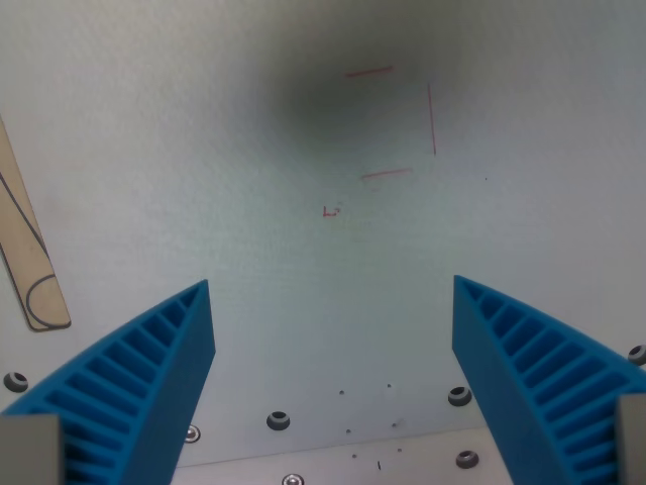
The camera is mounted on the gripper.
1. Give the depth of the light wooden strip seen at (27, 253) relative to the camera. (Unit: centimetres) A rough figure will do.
Approx. 42 cm
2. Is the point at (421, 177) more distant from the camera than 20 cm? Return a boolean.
True
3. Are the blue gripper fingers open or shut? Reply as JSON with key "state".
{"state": "open"}
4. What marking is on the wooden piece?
It has thin, dark curved lines on it.
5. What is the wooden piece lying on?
a pale, flat surface
